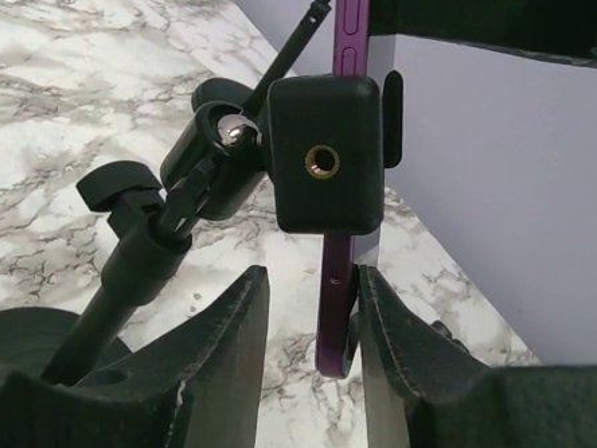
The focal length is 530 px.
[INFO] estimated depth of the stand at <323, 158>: 4.7 in
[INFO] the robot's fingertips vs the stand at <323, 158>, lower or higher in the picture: lower
